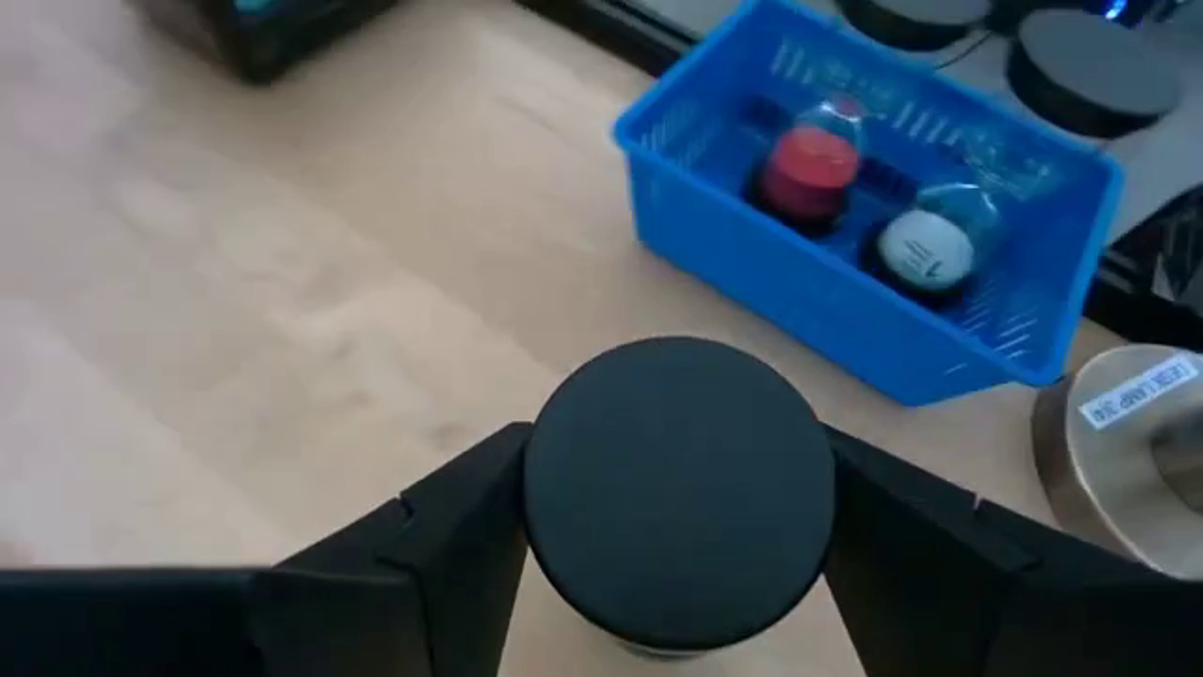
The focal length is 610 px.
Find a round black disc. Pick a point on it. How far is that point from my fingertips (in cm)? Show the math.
Where the fingertips would meet: at (665, 445), depth ≈ 10.9 cm
Round black disc: at (683, 463), depth ≈ 8.7 cm
Forward = object depth - fingertip depth = 8.7 - 10.9 = -2.2 cm
Right of the fingertips ≈ 0.0 cm
Down from the fingertips ≈ -0.1 cm
Total distance = sqrt(forward^2 + right^2 + down^2) = sqrt((-2.2)^2 + 0.0^2 + (-0.1)^2) = 2.2 cm
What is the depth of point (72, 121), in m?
0.255
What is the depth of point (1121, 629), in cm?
4.6
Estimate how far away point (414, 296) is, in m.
0.230
